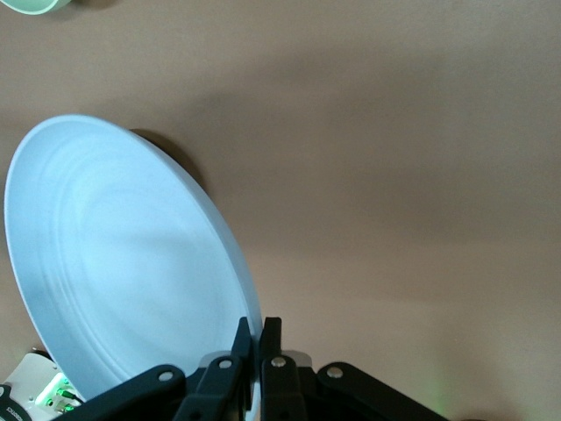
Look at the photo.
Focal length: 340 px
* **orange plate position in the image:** no orange plate in view
* **viewer distance to the blue plate located at (124,264) (cm):** 21.0
* **lens-to-pixel (496,288) distance (cm):** 43.3
* **depth at pixel (276,31) (cm):** 36.2
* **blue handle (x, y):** not visible
